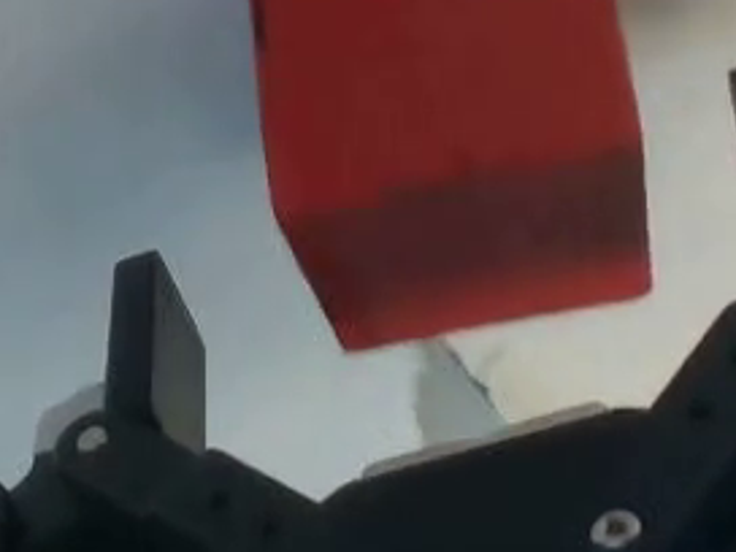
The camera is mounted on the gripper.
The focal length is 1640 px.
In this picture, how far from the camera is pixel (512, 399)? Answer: 39.7 cm.
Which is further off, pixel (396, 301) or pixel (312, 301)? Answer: I think pixel (312, 301).
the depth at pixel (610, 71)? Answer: Estimated at 21.7 cm.
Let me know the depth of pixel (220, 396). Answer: Roughly 39.4 cm from the viewpoint.
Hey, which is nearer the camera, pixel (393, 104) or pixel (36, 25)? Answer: Pixel (393, 104) sits closer.
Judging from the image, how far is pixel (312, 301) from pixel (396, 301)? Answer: Straight line: 11.1 cm.
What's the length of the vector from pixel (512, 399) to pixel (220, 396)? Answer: 7.0 cm or so.
